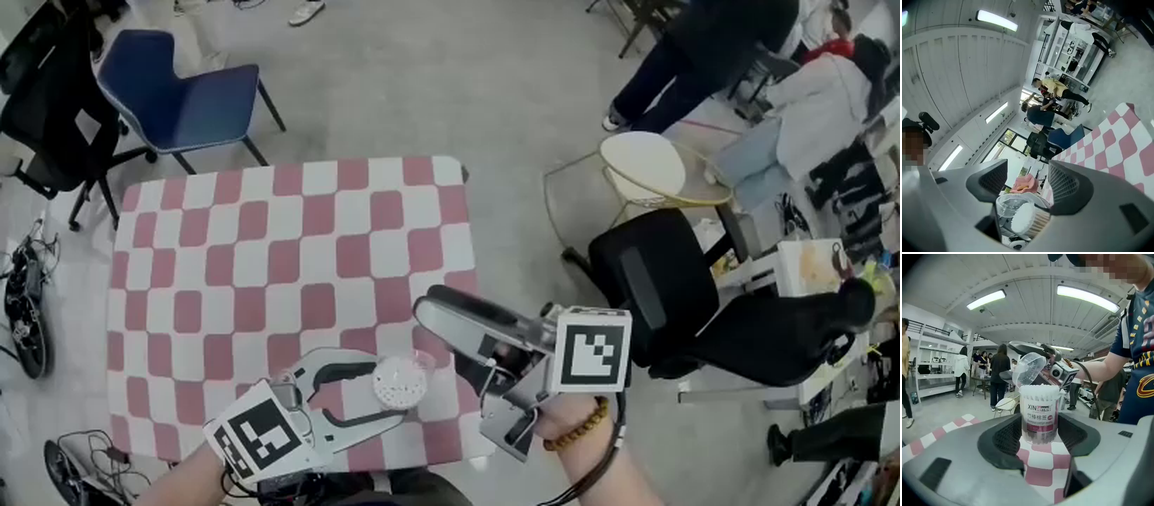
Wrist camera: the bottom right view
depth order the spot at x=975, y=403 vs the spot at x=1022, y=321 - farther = spot at x=1022, y=321
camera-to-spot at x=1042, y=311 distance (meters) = 1.69
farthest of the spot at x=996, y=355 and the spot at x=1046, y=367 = spot at x=996, y=355
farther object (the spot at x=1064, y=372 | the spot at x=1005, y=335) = spot at x=1005, y=335
